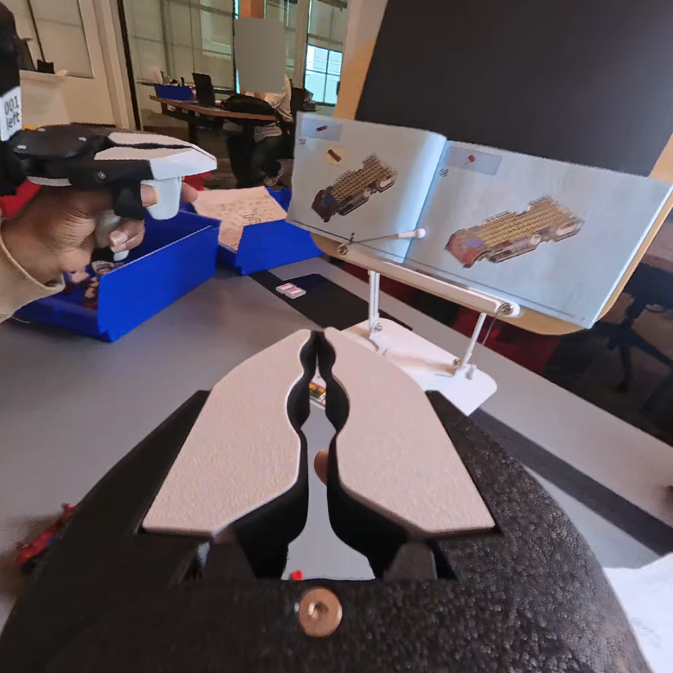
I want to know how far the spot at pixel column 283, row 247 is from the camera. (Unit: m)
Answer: 0.745 m.
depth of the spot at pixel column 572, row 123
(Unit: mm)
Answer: 336 mm.
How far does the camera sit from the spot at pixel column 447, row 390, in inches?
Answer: 19.4 in.
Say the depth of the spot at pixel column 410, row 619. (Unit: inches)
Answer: 1.9 in.
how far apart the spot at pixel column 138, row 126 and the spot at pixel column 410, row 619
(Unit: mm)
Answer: 5148 mm.
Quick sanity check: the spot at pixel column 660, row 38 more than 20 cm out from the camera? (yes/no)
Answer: Yes.
